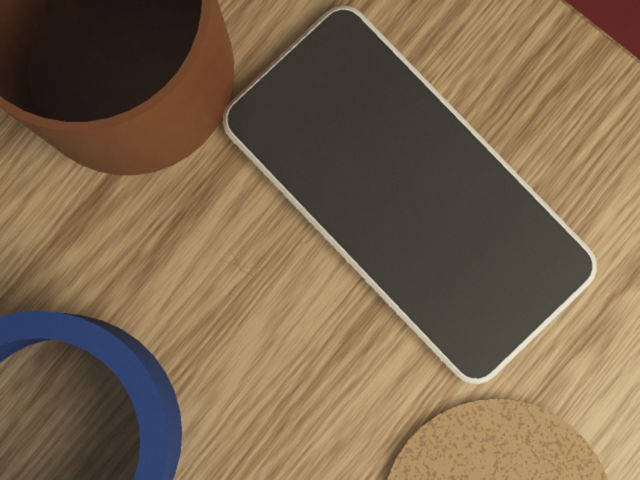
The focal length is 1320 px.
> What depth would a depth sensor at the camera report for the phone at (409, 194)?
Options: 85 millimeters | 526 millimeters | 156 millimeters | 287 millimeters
526 millimeters
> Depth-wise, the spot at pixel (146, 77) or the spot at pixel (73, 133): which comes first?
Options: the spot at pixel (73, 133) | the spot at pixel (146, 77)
the spot at pixel (73, 133)
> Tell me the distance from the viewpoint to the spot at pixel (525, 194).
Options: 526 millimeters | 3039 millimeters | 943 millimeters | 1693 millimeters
526 millimeters
